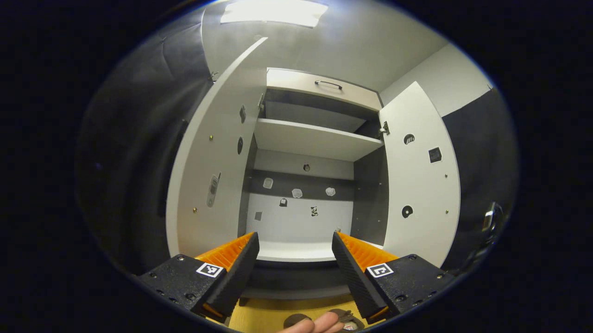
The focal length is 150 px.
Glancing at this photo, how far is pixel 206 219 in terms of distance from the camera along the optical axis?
0.517ft

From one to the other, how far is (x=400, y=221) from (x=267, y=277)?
0.521m

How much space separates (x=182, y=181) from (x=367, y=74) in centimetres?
194.9

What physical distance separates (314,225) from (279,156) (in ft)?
1.267

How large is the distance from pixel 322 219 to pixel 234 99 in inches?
23.74

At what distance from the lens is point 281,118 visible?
2.179 feet

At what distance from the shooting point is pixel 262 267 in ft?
1.634

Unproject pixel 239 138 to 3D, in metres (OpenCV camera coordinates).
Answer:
(-0.115, -0.073, 0.280)

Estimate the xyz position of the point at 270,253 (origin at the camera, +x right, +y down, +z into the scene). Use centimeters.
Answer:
(-7.5, 27.7, 36.6)

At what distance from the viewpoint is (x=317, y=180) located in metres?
0.653

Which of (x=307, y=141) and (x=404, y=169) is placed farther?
(x=307, y=141)

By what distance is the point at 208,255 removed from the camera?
82 millimetres

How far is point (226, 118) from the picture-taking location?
194mm

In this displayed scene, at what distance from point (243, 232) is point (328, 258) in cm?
33.8

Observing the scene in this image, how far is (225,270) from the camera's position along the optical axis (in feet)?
0.221

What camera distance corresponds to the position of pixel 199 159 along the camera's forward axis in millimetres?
138

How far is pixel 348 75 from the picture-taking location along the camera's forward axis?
1.316 m

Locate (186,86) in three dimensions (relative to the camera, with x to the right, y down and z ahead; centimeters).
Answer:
(-56.4, -48.5, 47.7)

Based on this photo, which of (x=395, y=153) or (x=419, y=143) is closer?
(x=419, y=143)

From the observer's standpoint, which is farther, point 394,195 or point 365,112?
point 365,112

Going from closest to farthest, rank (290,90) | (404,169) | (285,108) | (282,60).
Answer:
1. (404,169)
2. (290,90)
3. (285,108)
4. (282,60)

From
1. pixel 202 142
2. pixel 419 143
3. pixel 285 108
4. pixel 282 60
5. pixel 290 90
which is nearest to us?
pixel 202 142

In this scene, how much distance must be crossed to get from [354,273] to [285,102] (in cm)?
62.3
